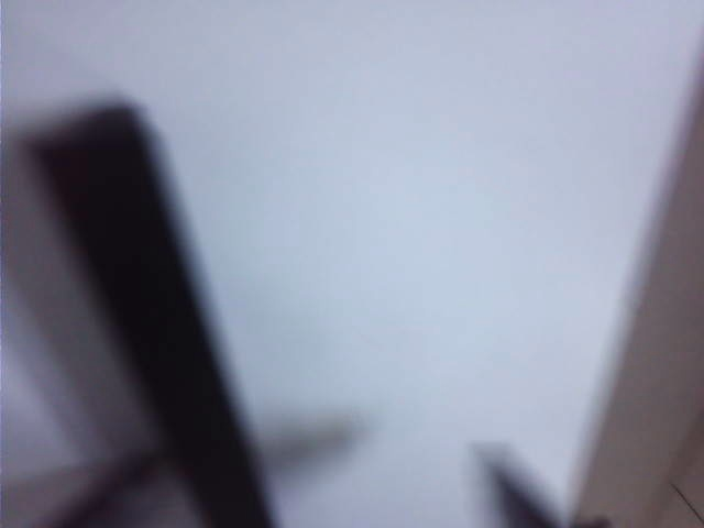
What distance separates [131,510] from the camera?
8.3cm

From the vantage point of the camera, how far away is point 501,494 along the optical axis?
0.277 feet
